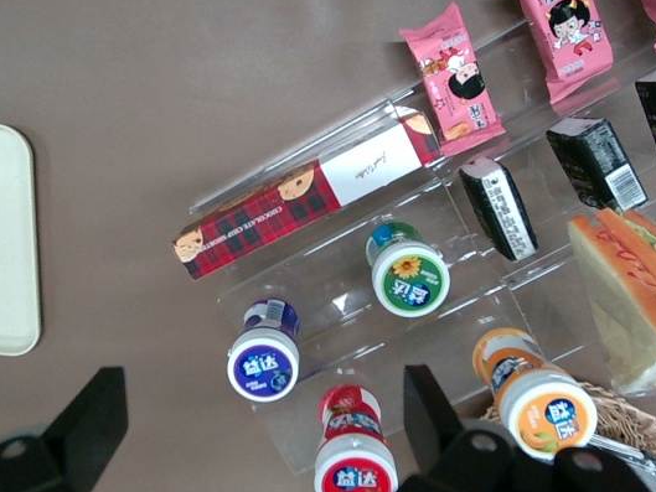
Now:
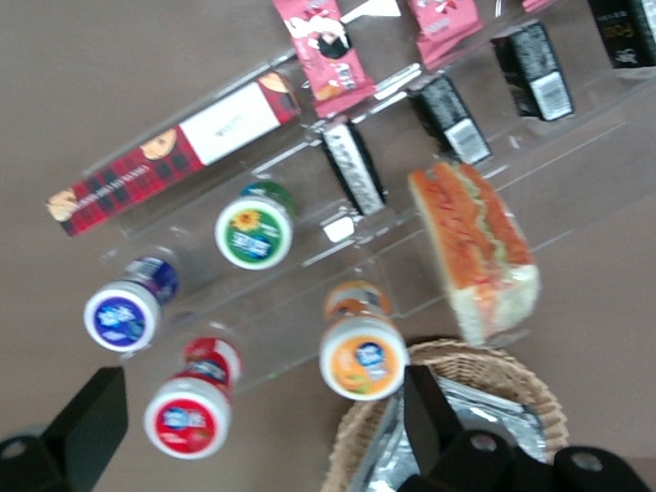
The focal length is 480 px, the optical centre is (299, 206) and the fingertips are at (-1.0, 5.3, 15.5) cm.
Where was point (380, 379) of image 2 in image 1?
[568, 437]
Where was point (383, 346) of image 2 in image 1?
[575, 402]
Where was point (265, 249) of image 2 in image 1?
[423, 296]
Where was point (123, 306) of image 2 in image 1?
[270, 355]
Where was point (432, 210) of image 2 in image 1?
[610, 259]
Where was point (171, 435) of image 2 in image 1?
out of view
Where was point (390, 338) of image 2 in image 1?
[581, 394]
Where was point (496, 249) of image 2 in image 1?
out of view
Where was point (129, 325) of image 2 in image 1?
[274, 374]
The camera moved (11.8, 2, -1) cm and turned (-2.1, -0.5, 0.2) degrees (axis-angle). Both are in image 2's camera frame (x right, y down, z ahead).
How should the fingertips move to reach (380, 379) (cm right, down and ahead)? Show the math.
In image 1: (568, 437)
Lens distortion: small
Corrected for the turn = (568, 437) rotated by (2.1, 0.5, -0.2) degrees = (570, 416)
Shift in x = 570 - 380 = 190 px
Pixels from centre = 570 - 299 = 271 px
Depth = (focal length · move right - pixels from centre · move ahead) / shift = (480 · 11.8 - 271 · (-1)) / 190 = (5664 - (-271)) / 190 = 5935 / 190 = 31.2 cm
Right of the camera ≈ 5.3 cm
Down from the camera ≈ 11.4 cm
Offset = (right, down, depth) - fingertips = (5.3, 11.4, 31.2) - (-1.0, 5.3, 15.5) = (6.3, 6.1, 15.7) cm
Between the fingers? no
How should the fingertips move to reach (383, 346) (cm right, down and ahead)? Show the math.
In image 1: (575, 402)
Lens distortion: small
Corrected for the turn = (575, 402) rotated by (2.1, 0.5, -0.2) degrees = (577, 382)
Shift in x = 577 - 383 = 194 px
Pixels from centre = 577 - 299 = 278 px
Depth = (focal length · move right - pixels from centre · move ahead) / shift = (480 · 11.8 - 278 · (-1)) / 194 = (5664 - (-278)) / 194 = 5942 / 194 = 30.6 cm
Right of the camera = (x - centre x) · depth / focal length = (383 - 299) · 30.6 / 480 = 5.4 cm
Down from the camera = (y - centre y) · depth / focal length = (346 - 206) · 30.6 / 480 = 8.9 cm
Offset = (right, down, depth) - fingertips = (5.4, 8.9, 30.6) - (-1.0, 5.3, 15.5) = (6.4, 3.6, 15.1) cm
Between the fingers? no
